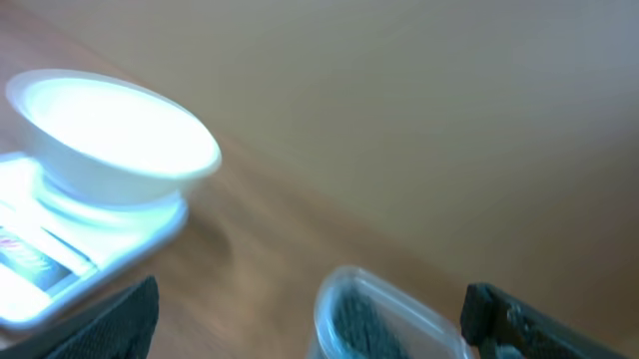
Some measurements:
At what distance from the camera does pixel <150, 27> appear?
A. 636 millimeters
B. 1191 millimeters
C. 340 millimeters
A. 636 millimeters
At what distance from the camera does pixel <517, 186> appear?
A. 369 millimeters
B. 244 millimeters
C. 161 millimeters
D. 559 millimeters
D. 559 millimeters
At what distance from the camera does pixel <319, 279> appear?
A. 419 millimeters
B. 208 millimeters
A. 419 millimeters
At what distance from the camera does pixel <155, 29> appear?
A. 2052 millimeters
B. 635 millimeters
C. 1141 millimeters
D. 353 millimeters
B. 635 millimeters
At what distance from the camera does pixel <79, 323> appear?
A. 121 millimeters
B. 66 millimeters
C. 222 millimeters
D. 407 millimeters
B. 66 millimeters
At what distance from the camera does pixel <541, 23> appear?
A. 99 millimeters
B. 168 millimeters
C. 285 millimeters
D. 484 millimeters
D. 484 millimeters
